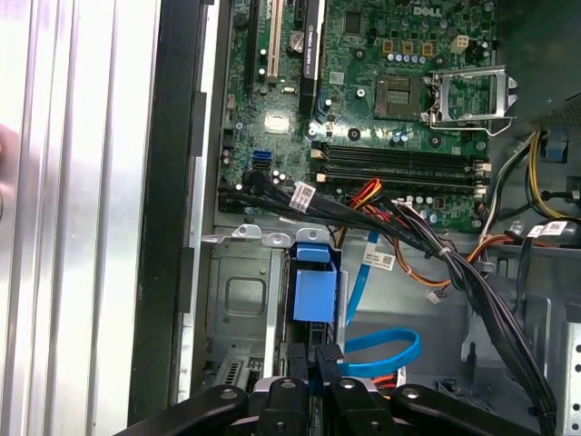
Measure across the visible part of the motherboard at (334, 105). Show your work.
True span ≈ 22.6 cm
Opposite edges: (225, 98), (477, 116)
Span in pixels = √((477 − 225)² + (116 − 98)²) = 253 px
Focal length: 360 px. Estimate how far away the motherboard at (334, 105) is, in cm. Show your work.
Depth = focal length × true span / span in pixels = 360 × 22.6 / 253 = 32.2 cm
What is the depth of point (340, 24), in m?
0.336
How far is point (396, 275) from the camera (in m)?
0.344
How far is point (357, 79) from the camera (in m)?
0.333
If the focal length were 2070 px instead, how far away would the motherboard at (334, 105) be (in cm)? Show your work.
Depth = focal length × true span / span in pixels = 2070 × 22.6 / 253 = 184.9 cm
